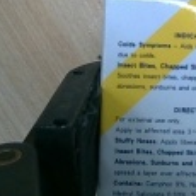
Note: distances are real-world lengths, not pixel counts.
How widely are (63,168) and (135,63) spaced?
2.9 cm

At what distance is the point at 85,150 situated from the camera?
78 millimetres

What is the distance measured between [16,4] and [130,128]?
0.072 metres

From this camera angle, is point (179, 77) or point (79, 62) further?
point (79, 62)

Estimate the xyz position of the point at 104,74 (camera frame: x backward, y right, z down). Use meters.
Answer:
(-0.088, 0.002, -0.006)

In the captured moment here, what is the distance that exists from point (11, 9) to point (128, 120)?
2.80 inches

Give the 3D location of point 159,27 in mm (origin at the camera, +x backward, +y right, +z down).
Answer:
(-85, 14, -16)

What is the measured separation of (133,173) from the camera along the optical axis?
0.086 meters

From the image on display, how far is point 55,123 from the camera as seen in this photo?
7.5 cm

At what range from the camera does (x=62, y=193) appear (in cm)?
7.6

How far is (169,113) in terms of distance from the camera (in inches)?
3.34

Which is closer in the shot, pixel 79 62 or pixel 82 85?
pixel 82 85

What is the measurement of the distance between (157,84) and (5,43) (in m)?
0.069

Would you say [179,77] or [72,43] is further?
[72,43]

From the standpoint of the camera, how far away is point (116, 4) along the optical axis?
86 mm

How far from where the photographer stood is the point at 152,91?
8.5 cm

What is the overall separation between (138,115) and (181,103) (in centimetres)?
1.0

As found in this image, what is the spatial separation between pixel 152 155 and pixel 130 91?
16mm

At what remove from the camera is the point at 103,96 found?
0.088 metres

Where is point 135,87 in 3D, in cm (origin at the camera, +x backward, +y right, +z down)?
(-8.6, 0.9, -0.2)

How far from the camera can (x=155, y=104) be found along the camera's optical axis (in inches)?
3.36
